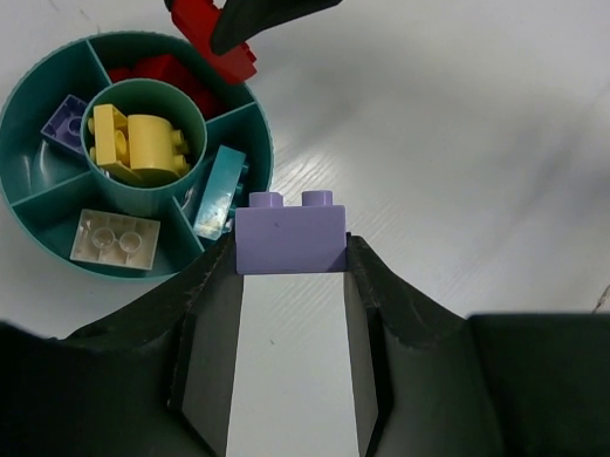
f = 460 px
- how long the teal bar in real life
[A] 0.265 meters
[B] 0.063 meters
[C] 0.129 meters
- B
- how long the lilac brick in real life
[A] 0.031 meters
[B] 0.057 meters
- A
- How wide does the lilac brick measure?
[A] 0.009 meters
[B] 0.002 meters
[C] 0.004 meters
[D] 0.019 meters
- D
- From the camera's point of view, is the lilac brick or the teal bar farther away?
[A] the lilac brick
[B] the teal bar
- B
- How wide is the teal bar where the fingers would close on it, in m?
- 0.020 meters
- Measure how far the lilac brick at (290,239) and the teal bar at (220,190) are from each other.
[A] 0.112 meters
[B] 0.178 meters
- B
